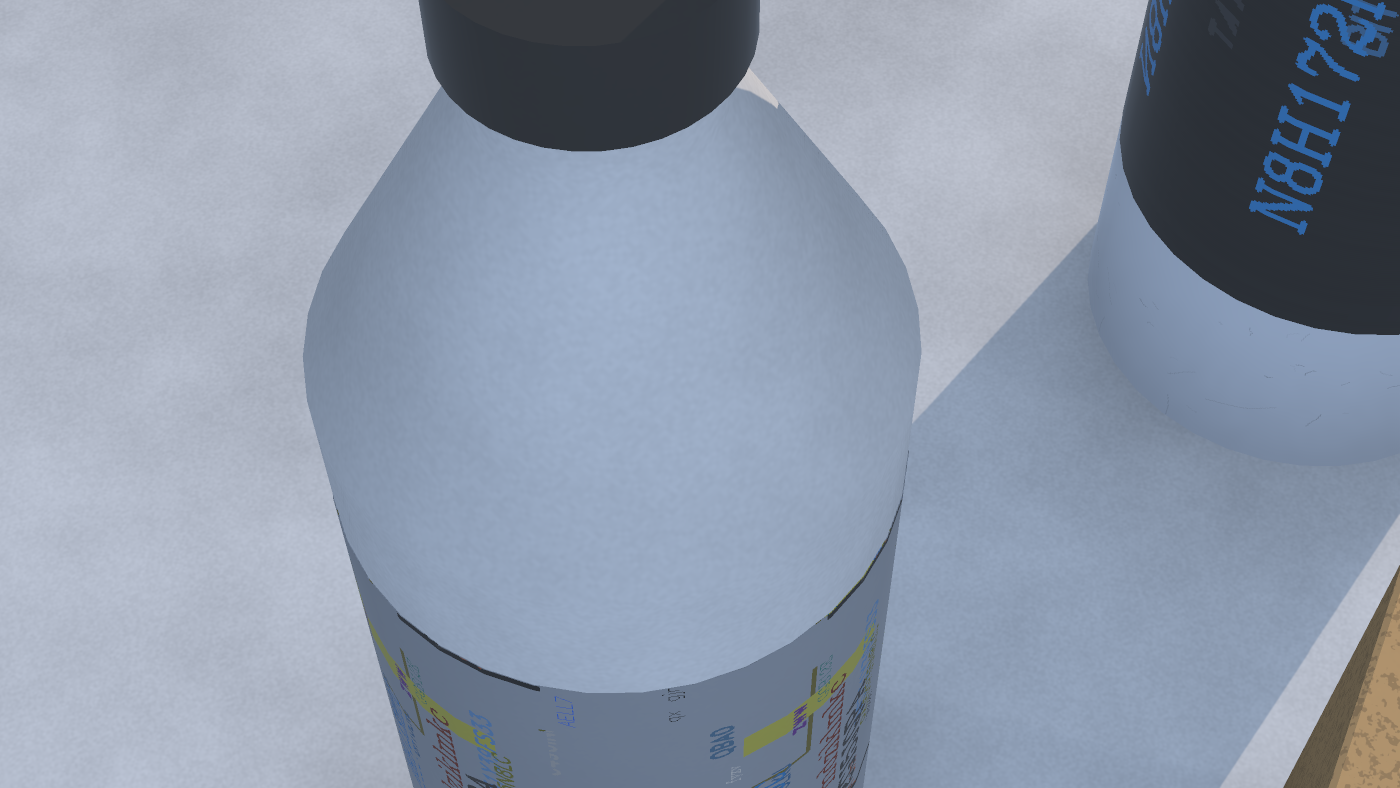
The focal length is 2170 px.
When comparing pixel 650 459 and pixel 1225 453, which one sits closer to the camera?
pixel 650 459

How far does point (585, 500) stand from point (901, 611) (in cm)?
17.0

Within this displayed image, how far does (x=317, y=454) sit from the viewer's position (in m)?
0.389

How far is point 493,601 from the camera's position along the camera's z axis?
21.9 cm

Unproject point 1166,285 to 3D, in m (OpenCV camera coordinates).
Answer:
(0.079, -0.018, 0.370)

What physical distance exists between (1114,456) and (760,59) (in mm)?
114

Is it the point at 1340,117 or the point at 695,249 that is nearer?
the point at 695,249

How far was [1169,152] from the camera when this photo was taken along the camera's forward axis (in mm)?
351

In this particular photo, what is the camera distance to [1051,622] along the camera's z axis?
1.212 ft

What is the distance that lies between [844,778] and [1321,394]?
130 mm

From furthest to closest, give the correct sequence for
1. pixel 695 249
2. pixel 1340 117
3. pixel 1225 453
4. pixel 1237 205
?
pixel 1225 453 > pixel 1237 205 > pixel 1340 117 > pixel 695 249

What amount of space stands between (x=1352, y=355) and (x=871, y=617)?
14.0 cm

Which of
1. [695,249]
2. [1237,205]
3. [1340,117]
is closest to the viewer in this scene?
[695,249]

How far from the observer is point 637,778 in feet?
0.818

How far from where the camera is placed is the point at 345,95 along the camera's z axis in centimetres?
43.8

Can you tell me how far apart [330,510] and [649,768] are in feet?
0.491

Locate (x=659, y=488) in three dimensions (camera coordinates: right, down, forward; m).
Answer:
(-0.004, 0.009, 0.209)

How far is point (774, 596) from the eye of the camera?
0.224 metres

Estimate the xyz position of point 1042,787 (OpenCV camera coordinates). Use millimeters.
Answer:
(56, 64, 352)

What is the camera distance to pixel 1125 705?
361mm

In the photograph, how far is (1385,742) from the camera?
0.895 ft

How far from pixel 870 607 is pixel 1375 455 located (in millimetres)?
169

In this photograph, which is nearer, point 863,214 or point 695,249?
point 695,249
